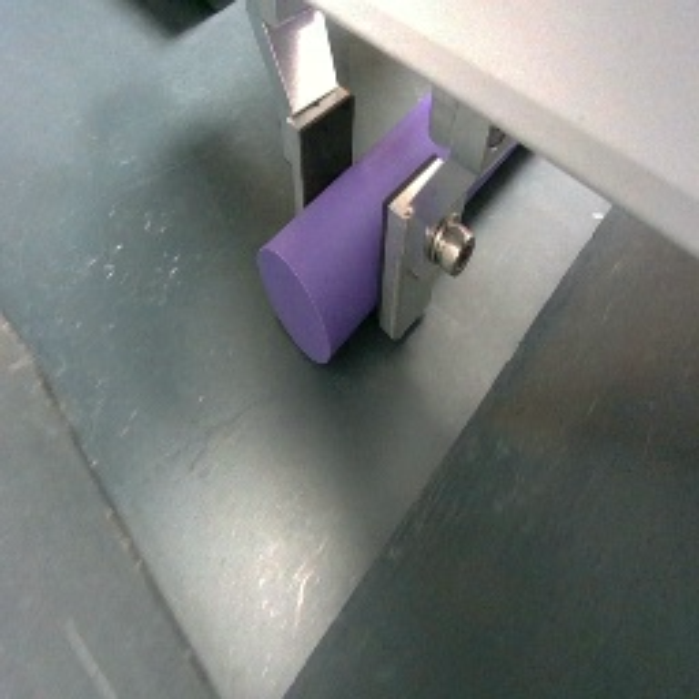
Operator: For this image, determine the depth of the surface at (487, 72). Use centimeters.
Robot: About 7 cm.
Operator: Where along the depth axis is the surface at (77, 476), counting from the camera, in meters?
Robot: It's roughly 0.11 m from the lens.
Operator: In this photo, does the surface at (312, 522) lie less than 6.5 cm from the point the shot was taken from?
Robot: No.
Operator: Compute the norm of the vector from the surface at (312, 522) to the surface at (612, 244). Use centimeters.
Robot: 12 cm
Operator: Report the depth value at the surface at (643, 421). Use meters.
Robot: Maybe 0.09 m.
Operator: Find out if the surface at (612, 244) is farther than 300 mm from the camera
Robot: No.
